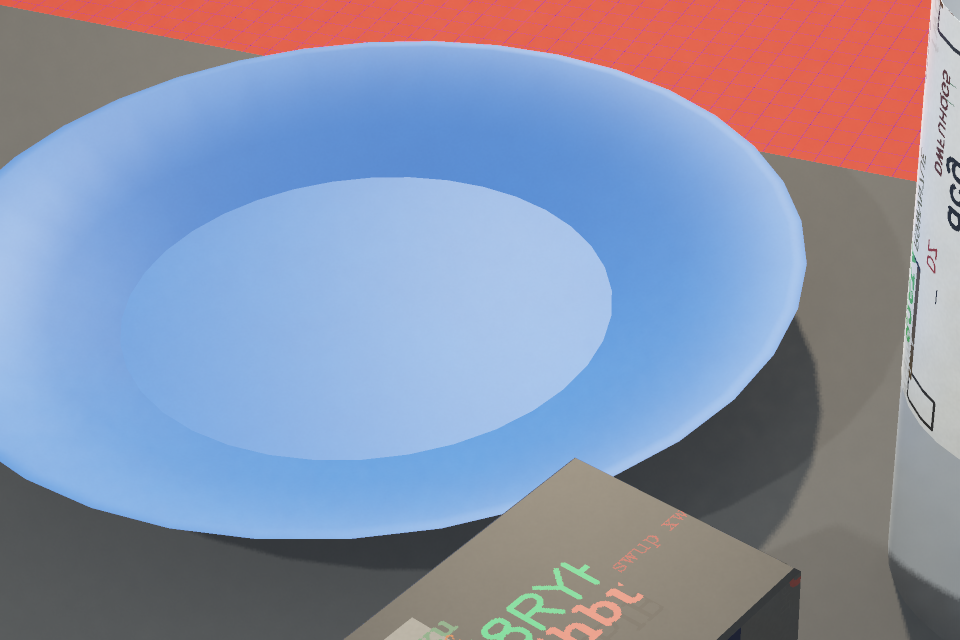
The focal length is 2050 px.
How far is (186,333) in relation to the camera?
1.435ft

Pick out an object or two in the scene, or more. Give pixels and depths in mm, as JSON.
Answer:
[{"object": "plate", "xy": [379, 287], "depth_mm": 448}]

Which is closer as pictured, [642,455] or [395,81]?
[642,455]

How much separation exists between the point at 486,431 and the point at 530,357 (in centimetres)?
2.6

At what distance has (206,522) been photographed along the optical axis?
1.192 ft

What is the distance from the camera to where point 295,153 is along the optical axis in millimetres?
489

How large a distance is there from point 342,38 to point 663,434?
2025mm

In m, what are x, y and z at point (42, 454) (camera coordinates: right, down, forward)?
(-0.082, 0.025, 0.385)

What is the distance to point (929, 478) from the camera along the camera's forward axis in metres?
0.344

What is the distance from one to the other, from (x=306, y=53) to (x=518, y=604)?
22.9cm

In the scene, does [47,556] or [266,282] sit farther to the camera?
[266,282]

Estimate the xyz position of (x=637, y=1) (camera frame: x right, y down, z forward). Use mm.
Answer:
(184, -373, 2401)

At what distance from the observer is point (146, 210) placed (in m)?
0.471

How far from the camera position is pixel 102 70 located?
546 millimetres

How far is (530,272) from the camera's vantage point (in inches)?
17.69

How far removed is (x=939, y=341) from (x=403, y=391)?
126 mm

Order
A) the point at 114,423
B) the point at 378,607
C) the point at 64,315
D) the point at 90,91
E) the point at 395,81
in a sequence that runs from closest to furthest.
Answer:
the point at 378,607 < the point at 114,423 < the point at 64,315 < the point at 395,81 < the point at 90,91

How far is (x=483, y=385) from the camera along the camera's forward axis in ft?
1.367
